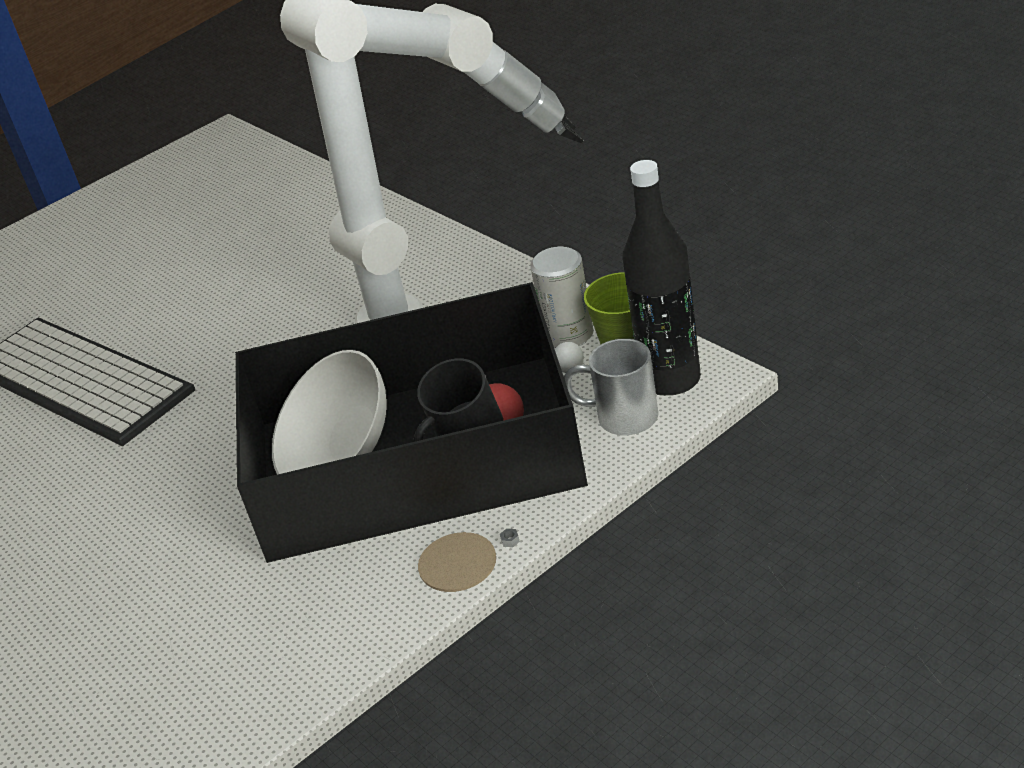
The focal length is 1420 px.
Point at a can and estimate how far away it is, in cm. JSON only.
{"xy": [562, 294], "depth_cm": 179.3}
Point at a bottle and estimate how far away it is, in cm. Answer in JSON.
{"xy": [660, 288], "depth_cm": 164.3}
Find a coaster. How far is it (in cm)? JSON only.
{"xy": [457, 562], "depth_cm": 157.0}
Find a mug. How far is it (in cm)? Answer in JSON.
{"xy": [620, 394], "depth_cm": 165.8}
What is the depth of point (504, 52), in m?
1.905
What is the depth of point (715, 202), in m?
3.569
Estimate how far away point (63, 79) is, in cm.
474.0
